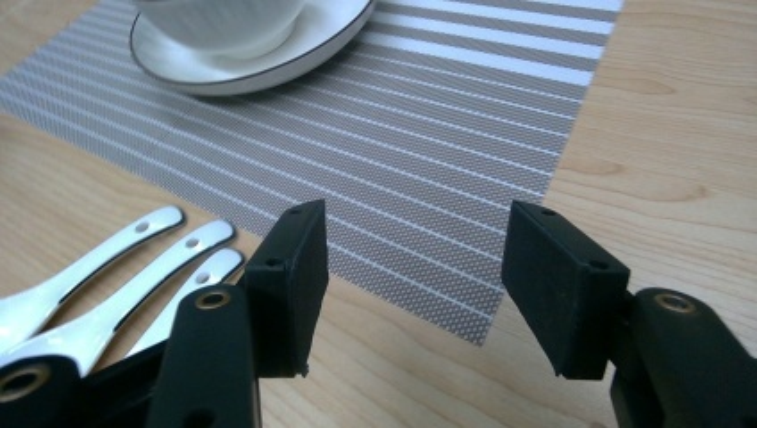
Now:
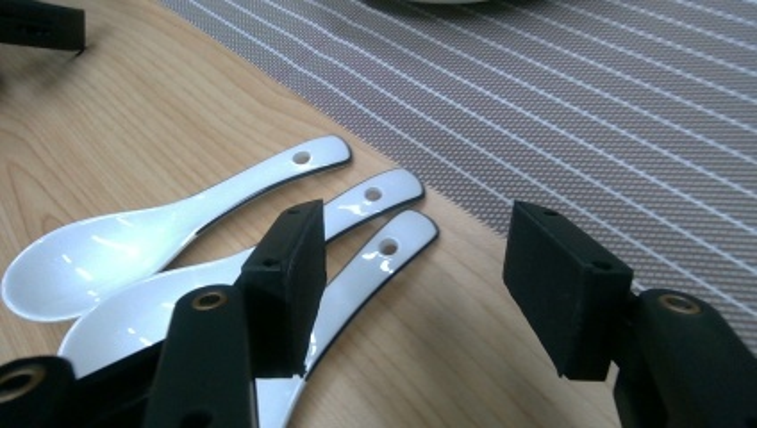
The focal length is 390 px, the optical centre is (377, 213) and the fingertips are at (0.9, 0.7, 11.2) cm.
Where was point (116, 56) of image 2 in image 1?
out of view
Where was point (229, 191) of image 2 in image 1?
[87, 263]
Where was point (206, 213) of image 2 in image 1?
[68, 284]
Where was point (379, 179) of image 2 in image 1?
[199, 230]
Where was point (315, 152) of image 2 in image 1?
[153, 220]
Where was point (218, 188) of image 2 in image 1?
[78, 263]
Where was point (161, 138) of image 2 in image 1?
[35, 235]
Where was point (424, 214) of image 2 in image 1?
[233, 250]
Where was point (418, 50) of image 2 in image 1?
[238, 130]
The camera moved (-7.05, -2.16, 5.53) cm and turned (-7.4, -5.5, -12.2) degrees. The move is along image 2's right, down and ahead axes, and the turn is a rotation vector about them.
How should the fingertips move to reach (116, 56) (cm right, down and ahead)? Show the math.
Match in image 1: out of view, so can't triangulate
Depth ≈ 22.8 cm
Right of the camera ≈ -15.5 cm
Down from the camera ≈ -9.3 cm
From the fingertips = (right, down, depth) - fingertips = (-15.5, -9.3, 22.8) - (0.9, 0.7, 11.2) = (-16.4, -10.0, 11.6) cm
Is that point where the fingertips would close? no
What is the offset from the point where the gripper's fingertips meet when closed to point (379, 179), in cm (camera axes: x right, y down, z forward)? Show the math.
Match in image 1: (199, 230)
Lens distortion: small
Without the rotation = (199, 230) rotated by (7.4, 5.5, 12.2) degrees = (247, 147)
Shift in x = 247 - 379 = -132 px
Pixels from centre = 247 - 377 = -130 px
Depth = (focal length · move right - pixels from centre · move ahead) / shift = (390 · (-7.05) - (-130) · 5.53) / (-132) = (-2749.5 - (-718.9)) / (-132) = -2030.6 / (-132) = 15.4 cm
Right of the camera = (x - centre x) · depth / focal length = (379 - 377) · 15.4 / 390 = 0.1 cm
Down from the camera = (y - centre y) · depth / focal length = (179 - 213) · 15.4 / 390 = -1.3 cm
From the fingertips = (right, down, depth) - fingertips = (0.1, -1.3, 15.4) - (0.9, 0.7, 11.2) = (-0.8, -2.0, 4.2) cm
Is that point where the fingertips would close? no
